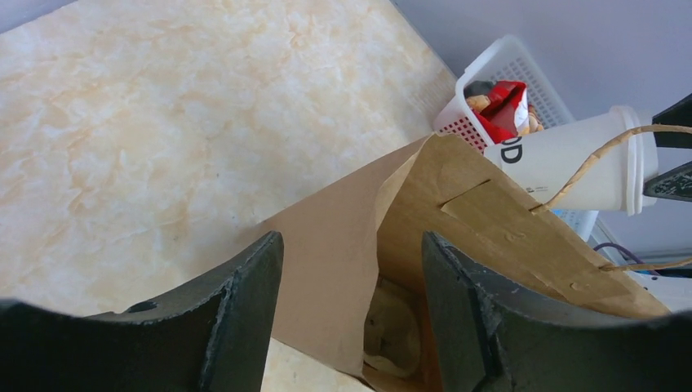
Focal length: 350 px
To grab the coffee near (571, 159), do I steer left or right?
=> Should be right.
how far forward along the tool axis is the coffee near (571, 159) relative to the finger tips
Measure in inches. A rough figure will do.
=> 5 in.
